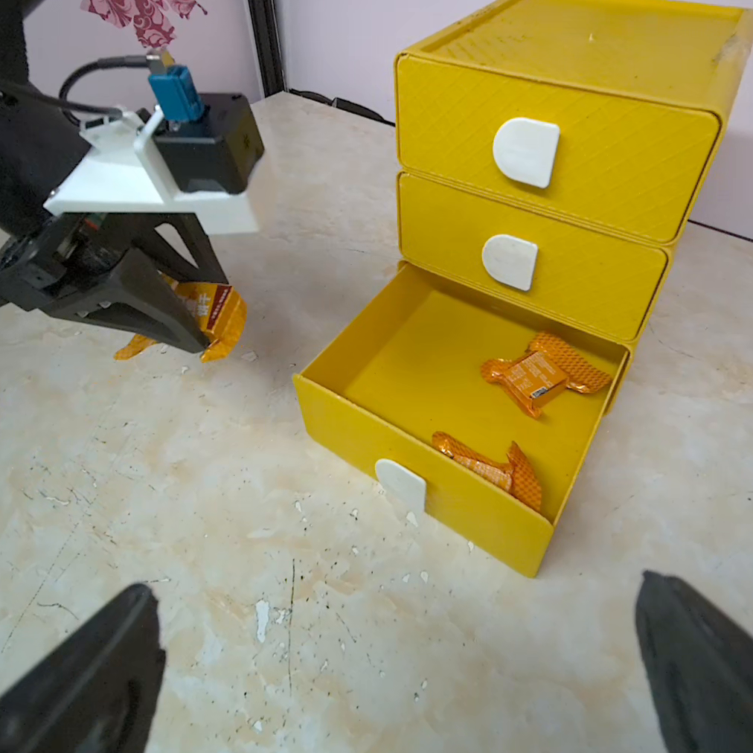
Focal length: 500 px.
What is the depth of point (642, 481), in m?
0.356
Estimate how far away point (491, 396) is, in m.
0.407
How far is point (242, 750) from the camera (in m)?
0.254
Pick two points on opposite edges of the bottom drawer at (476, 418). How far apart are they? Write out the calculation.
Physical size ≈ 20.5 cm
Endpoints: (321, 352), (581, 464)
Size in pixels = √((581 - 321)² + (464 - 352)²) = 283 px
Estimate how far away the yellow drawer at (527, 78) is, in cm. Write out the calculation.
Physical size ≈ 18.4 cm
Endpoints: (413, 46), (721, 132)
Size in pixels = √((721 - 413)² + (132 - 46)²) = 320 px
Distance = focal length · physical size / size in pixels = 500 · 18.4 / 320 = 28.8 cm
